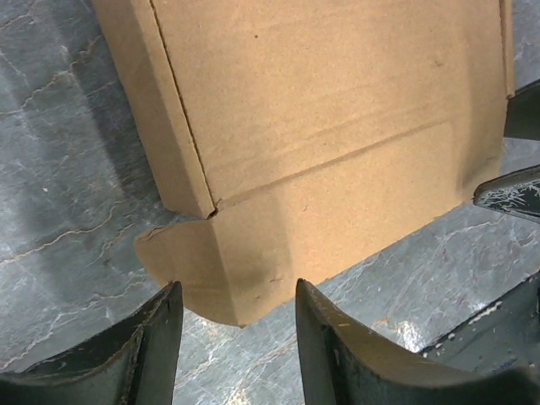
From the hand's current position, the box at x=316, y=128 is to the right.
Ignoring sideways offset, the box at x=316, y=128 is ahead of the fingertips along the tool axis by 4.7 centimeters.
